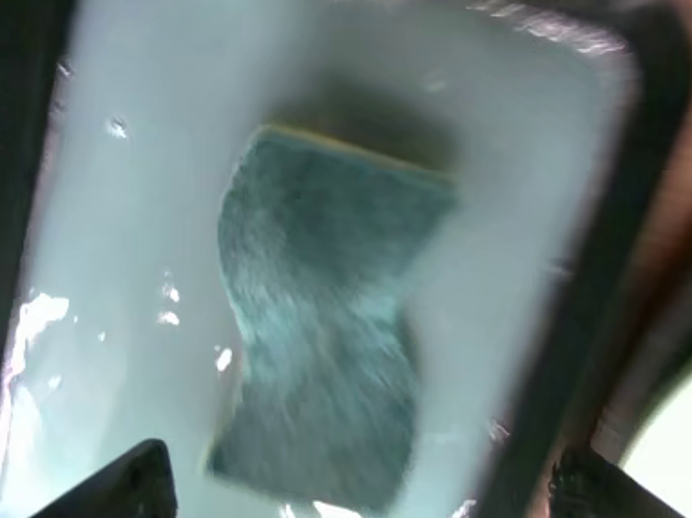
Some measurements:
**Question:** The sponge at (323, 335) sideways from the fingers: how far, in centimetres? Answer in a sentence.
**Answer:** The lateral move that lines the hand up with the sponge at (323, 335) is 1.1 cm left.

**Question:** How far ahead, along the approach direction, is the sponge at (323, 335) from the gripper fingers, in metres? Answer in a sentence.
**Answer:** Only counting the approach direction, the sponge at (323, 335) is forward of the fingertip plane by 0.082 m.

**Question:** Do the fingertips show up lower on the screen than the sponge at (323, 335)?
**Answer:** Yes.

